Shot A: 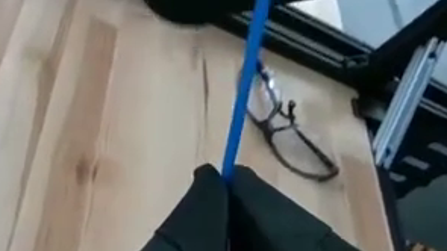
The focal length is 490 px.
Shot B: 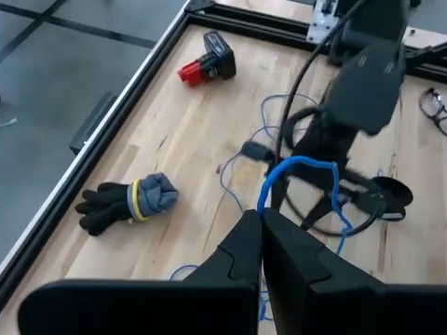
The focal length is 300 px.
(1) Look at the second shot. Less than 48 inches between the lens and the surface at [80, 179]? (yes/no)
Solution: Yes.
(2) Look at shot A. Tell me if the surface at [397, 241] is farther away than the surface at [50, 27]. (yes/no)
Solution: Yes.
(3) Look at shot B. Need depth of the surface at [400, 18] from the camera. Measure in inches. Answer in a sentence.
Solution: The camera is 12.4 inches from the surface at [400, 18].
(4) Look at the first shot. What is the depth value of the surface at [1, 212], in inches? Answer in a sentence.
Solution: The depth is 11.1 inches.
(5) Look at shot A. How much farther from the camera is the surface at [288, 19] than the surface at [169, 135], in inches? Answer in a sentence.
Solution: I'd say 5.5 inches.
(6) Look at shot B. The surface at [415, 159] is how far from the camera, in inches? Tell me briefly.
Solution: 21.1 inches or so.
